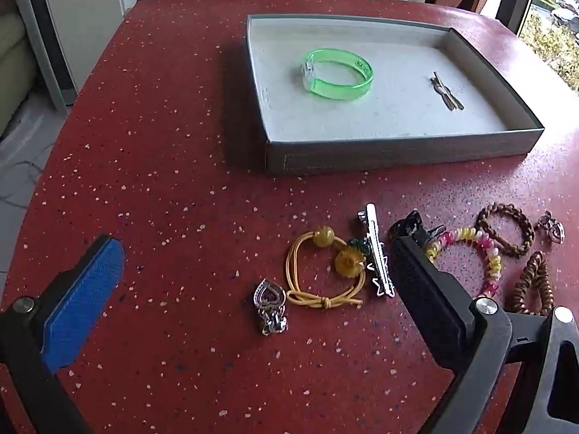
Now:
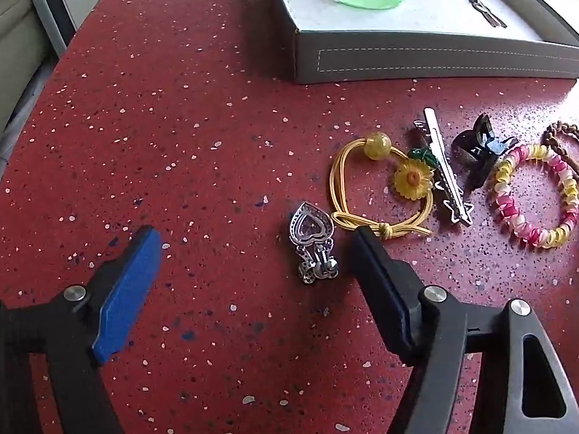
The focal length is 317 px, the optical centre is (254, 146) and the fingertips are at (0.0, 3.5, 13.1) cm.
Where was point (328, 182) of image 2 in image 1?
[285, 265]
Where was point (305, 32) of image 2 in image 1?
[274, 142]
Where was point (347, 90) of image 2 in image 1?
[307, 183]
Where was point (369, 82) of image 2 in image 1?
[327, 176]
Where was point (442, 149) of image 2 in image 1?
[377, 238]
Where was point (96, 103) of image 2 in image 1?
[100, 177]
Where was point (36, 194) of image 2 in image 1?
[52, 253]
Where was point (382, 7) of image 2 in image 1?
[347, 98]
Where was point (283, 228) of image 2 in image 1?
[249, 296]
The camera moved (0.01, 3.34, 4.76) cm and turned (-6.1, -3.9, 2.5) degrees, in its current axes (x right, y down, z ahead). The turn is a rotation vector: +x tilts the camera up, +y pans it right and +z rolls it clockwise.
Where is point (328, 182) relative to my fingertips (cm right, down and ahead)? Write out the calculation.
Match in image 1: (285, 265)
Lens distortion: too large to triangulate
Estimated depth ≈ 14.3 cm
Right of the camera = (x - centre x) × depth / focal length = (328 - 254) × 14.3 / 317 = 3.3 cm
Down from the camera = (y - centre y) × depth / focal length = (182 - 146) × 14.3 / 317 = 1.6 cm
Offset = (right, down, depth) - fingertips = (3.3, 1.6, 14.3) - (0.0, 3.5, 13.1) = (3.3, -1.9, 1.2) cm
Between the fingers? no
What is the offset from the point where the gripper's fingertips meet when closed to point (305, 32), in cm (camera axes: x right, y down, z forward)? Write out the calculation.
Match in image 1: (274, 142)
Lens distortion: too large to triangulate
Estimated depth ≈ 15.3 cm
Right of the camera ≈ 2.6 cm
Down from the camera ≈ -5.8 cm
Offset = (right, down, depth) - fingertips = (2.6, -5.8, 15.3) - (0.0, 3.5, 13.1) = (2.6, -9.3, 2.2) cm
Between the fingers? no
